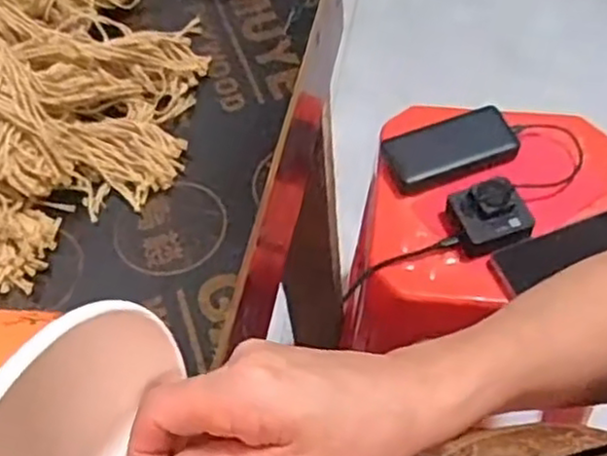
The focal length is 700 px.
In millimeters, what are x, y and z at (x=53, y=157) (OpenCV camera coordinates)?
(-140, -40, 397)

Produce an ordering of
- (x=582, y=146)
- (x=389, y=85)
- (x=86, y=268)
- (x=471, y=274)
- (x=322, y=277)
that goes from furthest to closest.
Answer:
1. (x=389, y=85)
2. (x=322, y=277)
3. (x=582, y=146)
4. (x=471, y=274)
5. (x=86, y=268)

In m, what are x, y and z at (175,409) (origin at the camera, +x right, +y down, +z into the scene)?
(-0.051, 0.072, 0.275)

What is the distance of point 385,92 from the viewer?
1.60 m

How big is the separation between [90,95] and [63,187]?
57 mm

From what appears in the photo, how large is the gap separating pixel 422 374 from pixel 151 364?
12.4 centimetres

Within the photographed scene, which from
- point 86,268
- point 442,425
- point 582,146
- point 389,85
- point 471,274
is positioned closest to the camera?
point 442,425

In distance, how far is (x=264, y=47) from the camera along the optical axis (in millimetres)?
473

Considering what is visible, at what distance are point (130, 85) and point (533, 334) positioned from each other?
27.9cm

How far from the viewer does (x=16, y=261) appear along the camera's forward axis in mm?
379

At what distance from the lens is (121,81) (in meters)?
0.43

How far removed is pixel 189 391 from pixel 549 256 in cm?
57.2

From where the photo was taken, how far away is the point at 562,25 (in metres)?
1.70

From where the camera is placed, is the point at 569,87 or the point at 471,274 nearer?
the point at 471,274

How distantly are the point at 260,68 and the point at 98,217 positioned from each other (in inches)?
5.66

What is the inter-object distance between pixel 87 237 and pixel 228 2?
8.18 inches

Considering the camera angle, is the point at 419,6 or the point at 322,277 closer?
the point at 322,277

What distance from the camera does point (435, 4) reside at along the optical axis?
1643mm

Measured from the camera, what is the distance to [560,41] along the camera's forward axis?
171.7 centimetres

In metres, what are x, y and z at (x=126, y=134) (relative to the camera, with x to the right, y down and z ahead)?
(-0.106, -0.055, 0.421)

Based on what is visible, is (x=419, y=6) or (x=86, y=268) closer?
(x=86, y=268)

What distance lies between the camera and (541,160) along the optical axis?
0.83 meters

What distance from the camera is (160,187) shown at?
0.41m
